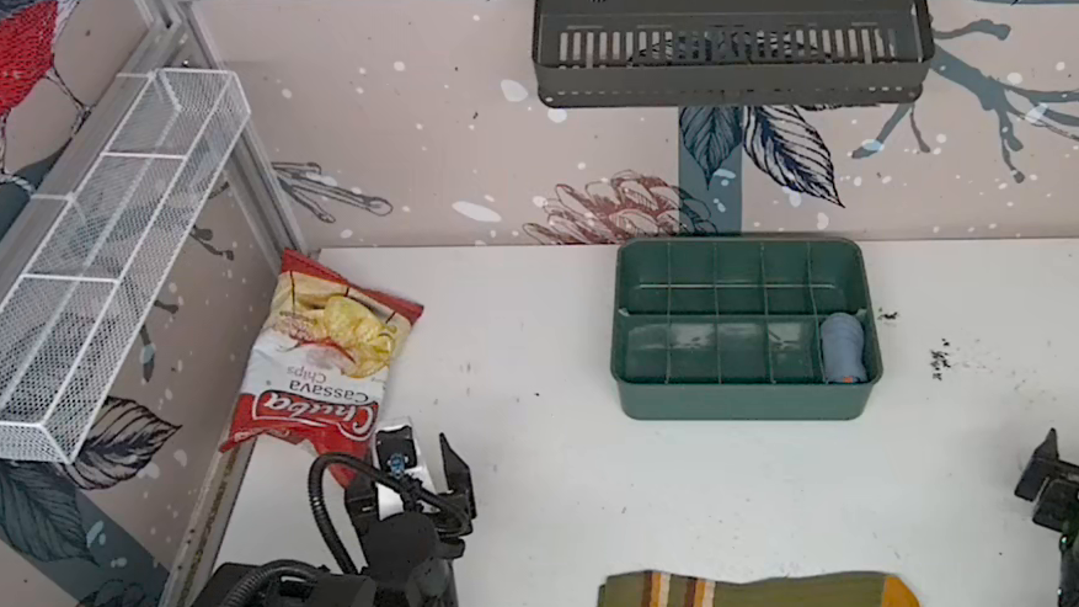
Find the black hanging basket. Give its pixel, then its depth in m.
(603, 38), 0.953 m
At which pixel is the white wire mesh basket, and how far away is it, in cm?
(179, 126), 93.4 cm
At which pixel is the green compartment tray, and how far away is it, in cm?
(708, 328), 110.8 cm
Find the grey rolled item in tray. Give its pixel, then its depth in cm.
(843, 340), 104.4 cm
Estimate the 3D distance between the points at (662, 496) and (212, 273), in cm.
62.8
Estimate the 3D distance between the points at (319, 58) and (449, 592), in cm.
64.9
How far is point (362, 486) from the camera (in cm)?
82.2
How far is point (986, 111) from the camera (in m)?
1.11
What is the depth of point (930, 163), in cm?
117.2
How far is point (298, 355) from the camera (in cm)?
103.0
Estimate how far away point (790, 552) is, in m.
0.95
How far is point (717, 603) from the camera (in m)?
0.90
